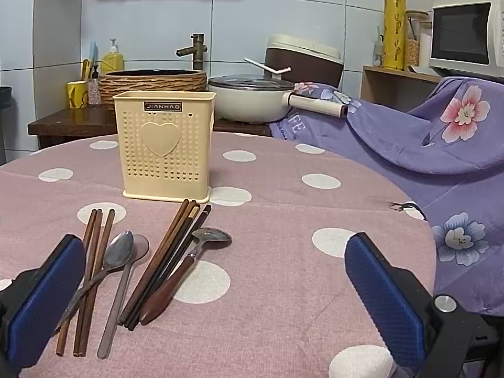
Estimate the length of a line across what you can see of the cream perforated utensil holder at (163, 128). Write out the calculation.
True size ≈ 13.4 cm
Edge pixels: (119, 142), (210, 147)
Size in the image = √((210 − 119)² + (147 − 142)²) = 91 px
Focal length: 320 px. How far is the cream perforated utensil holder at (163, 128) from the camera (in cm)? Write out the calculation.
Distance = focal length × true size / size in the image = 320 × 13.4 / 91 = 47.1 cm
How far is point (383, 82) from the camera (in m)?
1.331
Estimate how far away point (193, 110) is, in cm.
43.3
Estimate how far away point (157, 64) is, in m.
1.365
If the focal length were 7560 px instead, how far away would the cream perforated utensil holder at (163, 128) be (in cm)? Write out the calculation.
Distance = focal length × true size / size in the image = 7560 × 13.4 / 91 = 1113.2 cm
